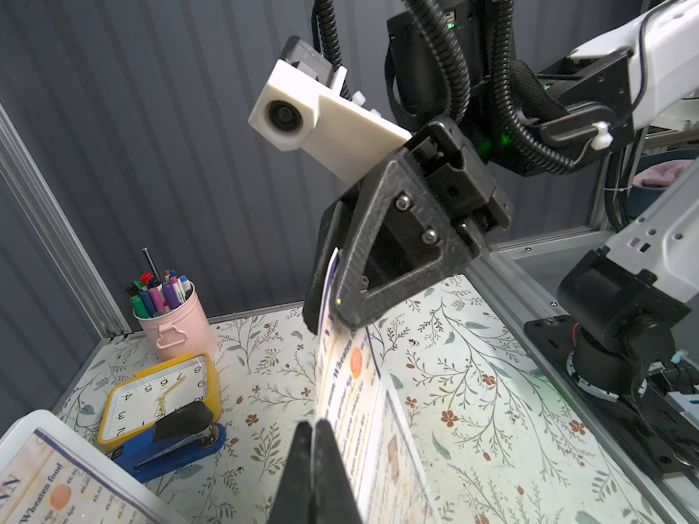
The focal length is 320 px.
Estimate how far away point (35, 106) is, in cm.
49.9
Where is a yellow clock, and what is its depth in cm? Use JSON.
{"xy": [179, 383], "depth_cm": 46.2}
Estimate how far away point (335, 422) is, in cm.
10.2
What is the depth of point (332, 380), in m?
0.109
